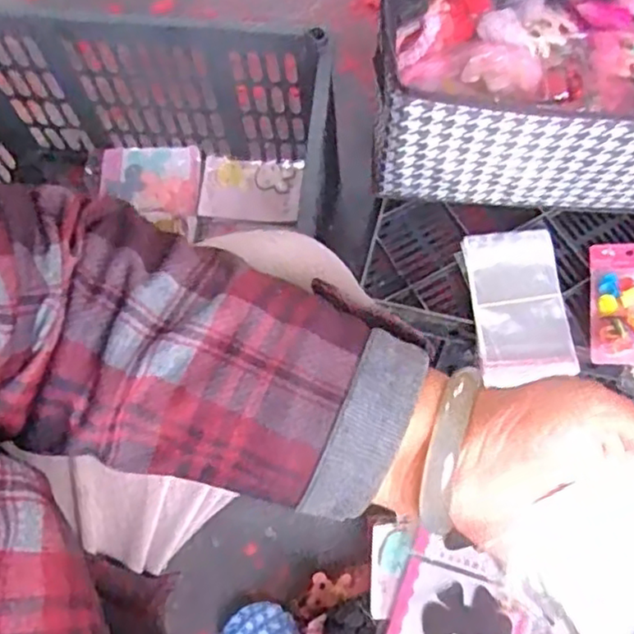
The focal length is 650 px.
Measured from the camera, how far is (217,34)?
73.4 cm

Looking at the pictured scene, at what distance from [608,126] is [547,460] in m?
0.390

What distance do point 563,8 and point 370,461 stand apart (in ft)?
2.276

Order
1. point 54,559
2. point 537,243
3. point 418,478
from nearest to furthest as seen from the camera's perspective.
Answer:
point 54,559 → point 418,478 → point 537,243

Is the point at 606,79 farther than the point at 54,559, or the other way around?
the point at 606,79

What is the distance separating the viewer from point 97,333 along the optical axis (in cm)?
28.0

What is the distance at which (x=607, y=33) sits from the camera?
0.710 m

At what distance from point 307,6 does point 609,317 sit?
787 mm

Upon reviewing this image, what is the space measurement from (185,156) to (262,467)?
2.377 feet

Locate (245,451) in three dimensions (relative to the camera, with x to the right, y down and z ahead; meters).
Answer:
(-0.030, 0.058, 0.284)

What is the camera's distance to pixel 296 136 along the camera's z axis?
0.885 metres

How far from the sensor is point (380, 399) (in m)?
0.270

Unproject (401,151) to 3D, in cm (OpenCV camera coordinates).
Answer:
(8.3, -16.1, 62.1)

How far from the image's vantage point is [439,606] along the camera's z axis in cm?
65.1

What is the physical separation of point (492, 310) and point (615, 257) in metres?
0.151

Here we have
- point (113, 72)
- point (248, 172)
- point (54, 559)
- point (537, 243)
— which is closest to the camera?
point (54, 559)

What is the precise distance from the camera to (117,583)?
1.279ft

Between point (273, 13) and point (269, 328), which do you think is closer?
point (269, 328)

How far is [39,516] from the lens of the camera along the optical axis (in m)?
0.249

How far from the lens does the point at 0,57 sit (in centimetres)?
82.8

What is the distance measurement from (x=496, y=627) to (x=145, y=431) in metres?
0.498

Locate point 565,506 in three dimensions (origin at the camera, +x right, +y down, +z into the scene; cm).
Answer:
(10.6, 8.1, 26.8)
